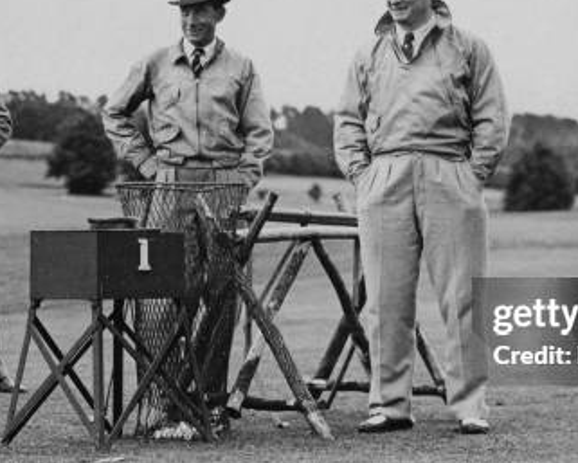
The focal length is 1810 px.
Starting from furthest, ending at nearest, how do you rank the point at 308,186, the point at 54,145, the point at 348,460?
the point at 54,145 > the point at 308,186 > the point at 348,460

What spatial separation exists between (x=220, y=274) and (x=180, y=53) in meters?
1.24

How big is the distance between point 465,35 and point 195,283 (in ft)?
5.90

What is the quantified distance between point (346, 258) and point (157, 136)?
21326mm

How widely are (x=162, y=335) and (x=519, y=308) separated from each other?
1677 mm

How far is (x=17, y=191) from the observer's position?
28691 millimetres

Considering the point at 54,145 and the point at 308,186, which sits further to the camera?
the point at 54,145

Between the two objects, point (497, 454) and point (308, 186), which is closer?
point (497, 454)

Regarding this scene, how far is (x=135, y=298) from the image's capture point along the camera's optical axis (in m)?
7.53

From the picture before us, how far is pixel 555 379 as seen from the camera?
10.3 meters

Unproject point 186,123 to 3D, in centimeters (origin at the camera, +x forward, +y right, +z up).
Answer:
(873, -49, 52)

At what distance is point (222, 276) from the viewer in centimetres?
827

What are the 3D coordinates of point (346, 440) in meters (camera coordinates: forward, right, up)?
(8.17, 0.26, -0.94)

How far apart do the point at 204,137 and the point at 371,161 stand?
0.82m

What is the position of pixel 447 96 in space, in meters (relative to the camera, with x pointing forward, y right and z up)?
(8.45, 0.74, 0.63)

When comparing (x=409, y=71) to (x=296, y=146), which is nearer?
(x=409, y=71)

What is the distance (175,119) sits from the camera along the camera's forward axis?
8750 mm

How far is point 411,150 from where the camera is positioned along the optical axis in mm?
8530

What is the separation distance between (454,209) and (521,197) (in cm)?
2740

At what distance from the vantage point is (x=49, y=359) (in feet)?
24.9

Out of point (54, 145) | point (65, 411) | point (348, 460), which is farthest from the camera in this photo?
point (54, 145)

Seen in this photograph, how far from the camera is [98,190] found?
91.9ft

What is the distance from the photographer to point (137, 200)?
814 centimetres
